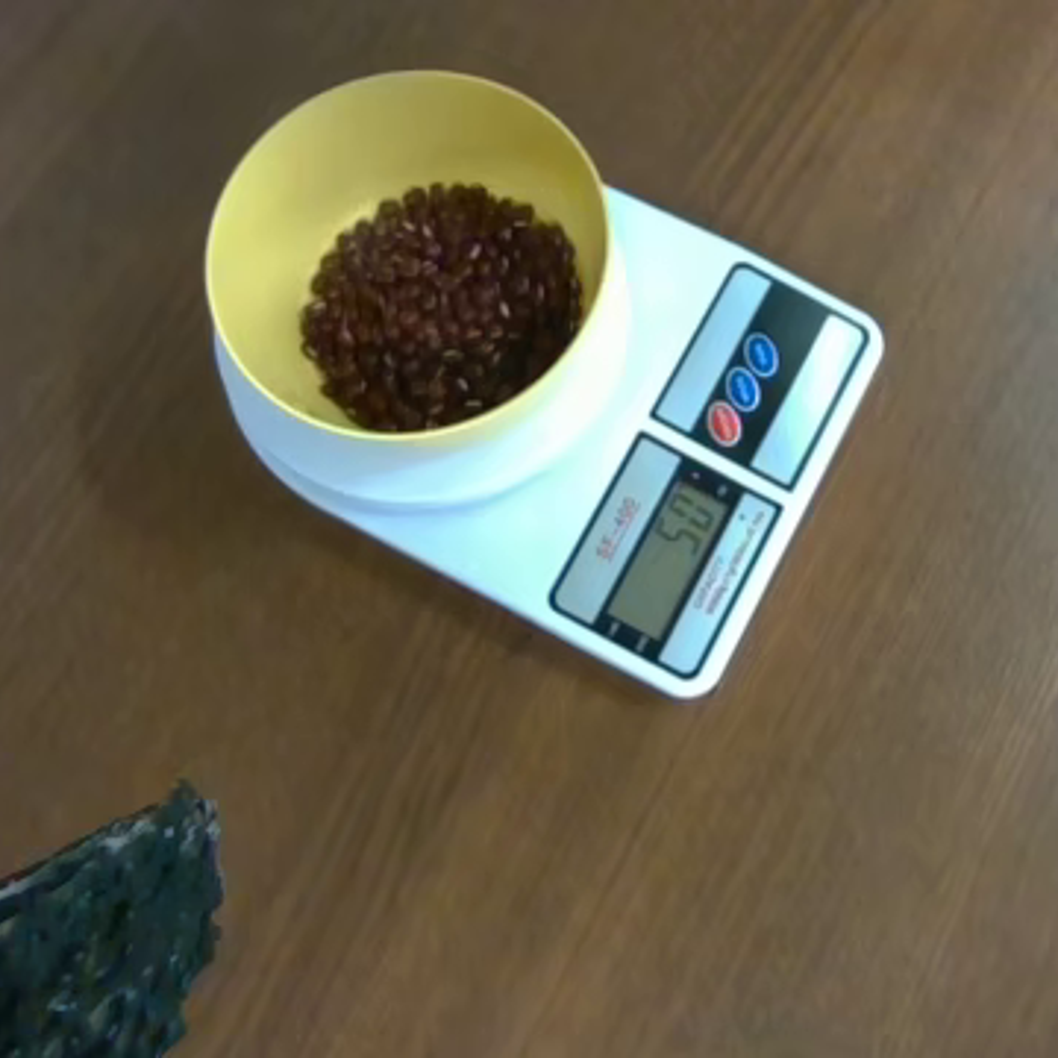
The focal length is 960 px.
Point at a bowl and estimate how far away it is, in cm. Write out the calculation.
Position in the image: (409, 130)
Opposite edges: (378, 78), (451, 495)
Apparent size = √((451 - 378)² + (495 - 78)²) = 423 px
Physical size ≈ 13.0 cm
Depth = focal length × physical size / apparent size = 960 × 13.0 / 423 = 29.5 cm
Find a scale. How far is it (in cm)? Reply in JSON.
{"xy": [630, 545], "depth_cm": 32.2}
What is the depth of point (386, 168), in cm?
31.8
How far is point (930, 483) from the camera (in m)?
0.347
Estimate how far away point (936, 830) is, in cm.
31.8
